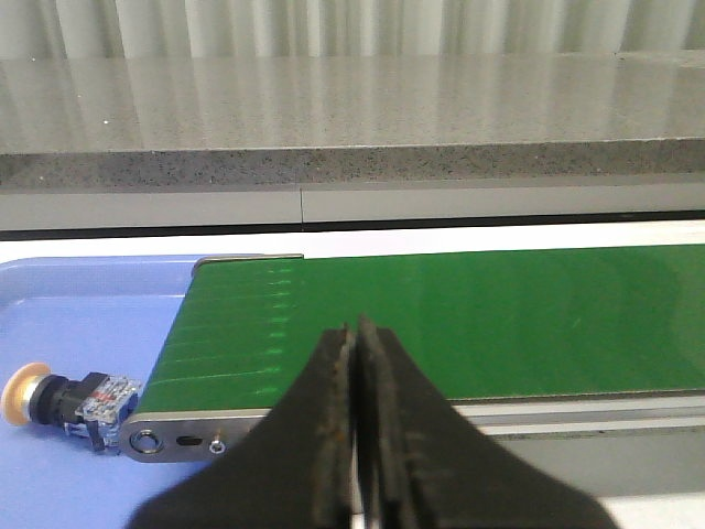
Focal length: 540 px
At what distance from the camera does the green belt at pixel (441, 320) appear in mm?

approx. 326 millimetres

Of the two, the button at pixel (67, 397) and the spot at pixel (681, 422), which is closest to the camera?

the spot at pixel (681, 422)

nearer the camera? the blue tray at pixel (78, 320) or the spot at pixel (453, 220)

the blue tray at pixel (78, 320)

